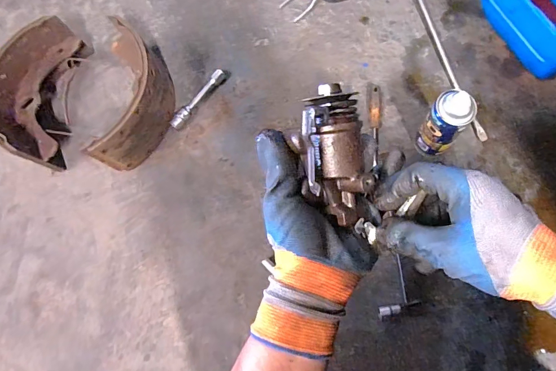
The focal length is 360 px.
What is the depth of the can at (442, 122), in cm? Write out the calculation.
Edges: (469, 94), (418, 149)
Physical size ~ 13.1 cm
Size in pixels = sqrt((469 - 418)**2 + (149 - 94)**2) = 75 px
Depth = focal length * physical size / size in pixels = 360 * 13.1 / 75 = 62.9 cm
